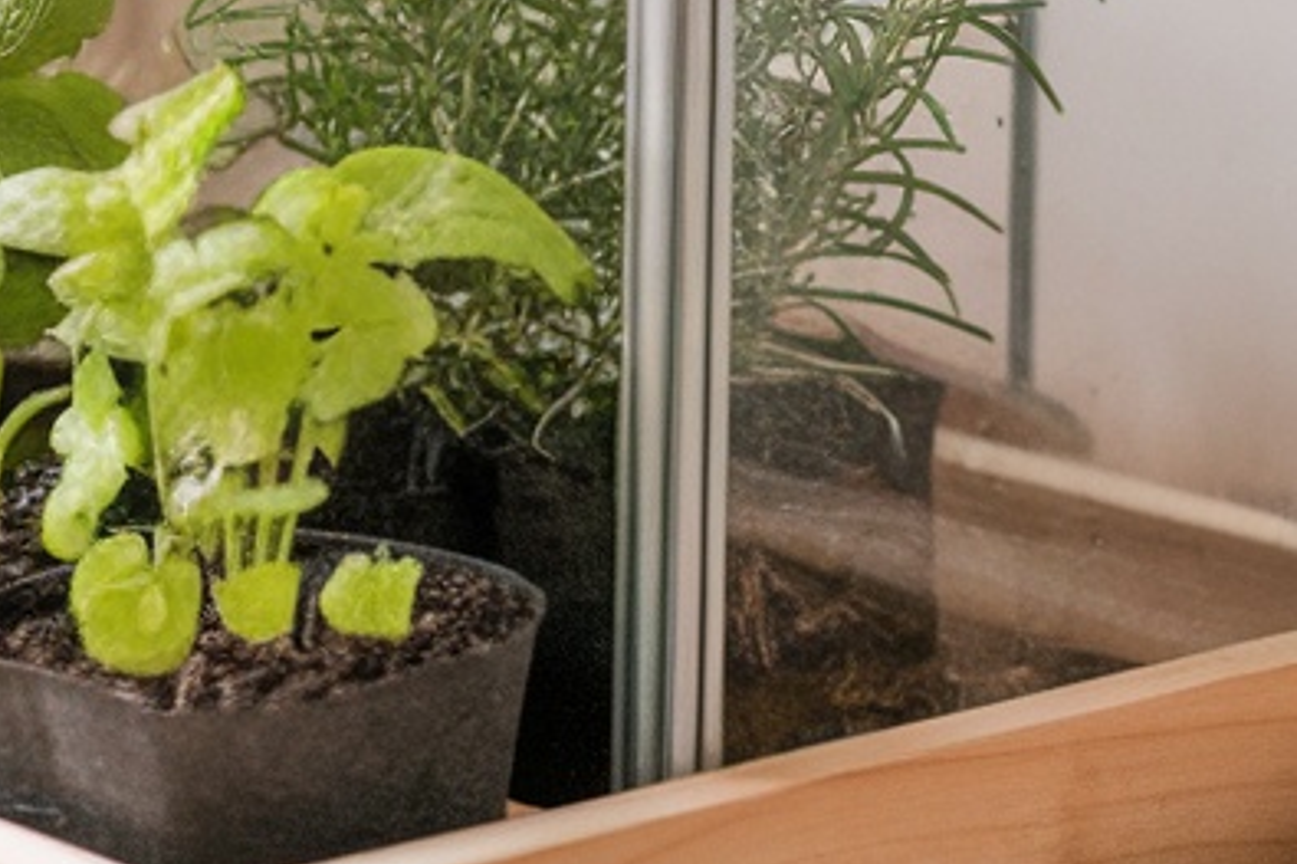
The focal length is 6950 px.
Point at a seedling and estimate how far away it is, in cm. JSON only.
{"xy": [241, 359], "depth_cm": 103.2}
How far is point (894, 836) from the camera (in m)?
1.07
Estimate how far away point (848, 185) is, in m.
1.08
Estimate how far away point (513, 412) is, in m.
1.12
